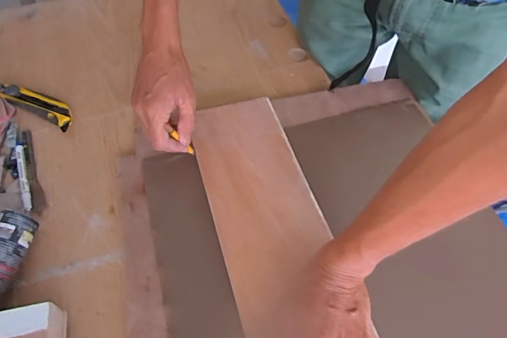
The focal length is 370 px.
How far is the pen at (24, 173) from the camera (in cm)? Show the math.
Edge pixels: (18, 144), (28, 212)
Real size parallel to the image plane ≈ 9.5 cm
Size in the image = √((28 − 18)² + (212 − 144)²) = 69 px
Distance = focal length × real size ÷ size in the image = 370 × 9.5 ÷ 69 = 50.9 cm
